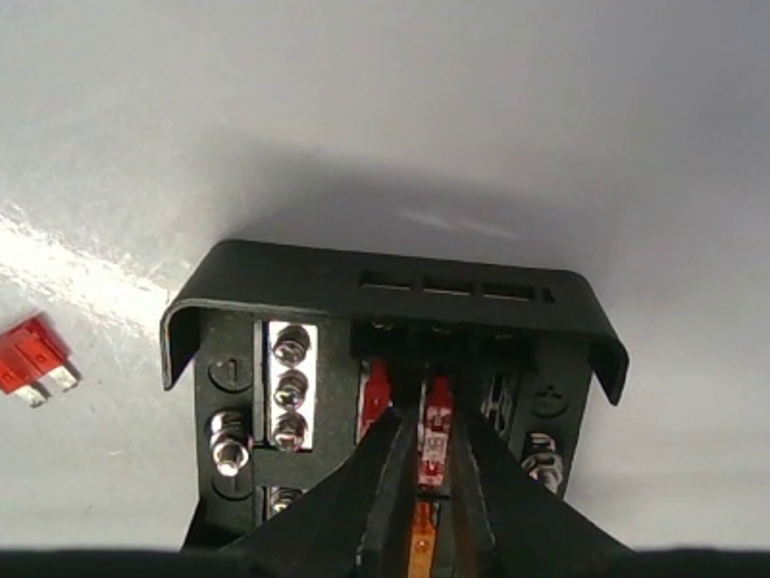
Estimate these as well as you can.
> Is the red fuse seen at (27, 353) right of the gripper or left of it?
left
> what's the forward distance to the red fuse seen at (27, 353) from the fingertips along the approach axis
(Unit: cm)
2.6
